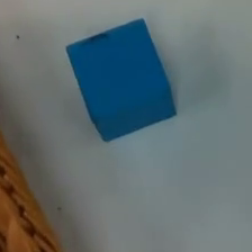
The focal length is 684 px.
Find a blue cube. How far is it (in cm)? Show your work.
Location: (121, 79)
Edge pixels: (104, 31), (140, 128)
Span in pixels = sqrt((140 - 104)^2 + (128 - 31)^2) = 103 px
Actual span: about 6.5 cm
Distance from the camera = focal length * actual span / span in pixels = 684 * 6.5 / 103 = 43.2 cm
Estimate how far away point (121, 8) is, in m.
0.471
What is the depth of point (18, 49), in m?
0.463
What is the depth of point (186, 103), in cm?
44.8
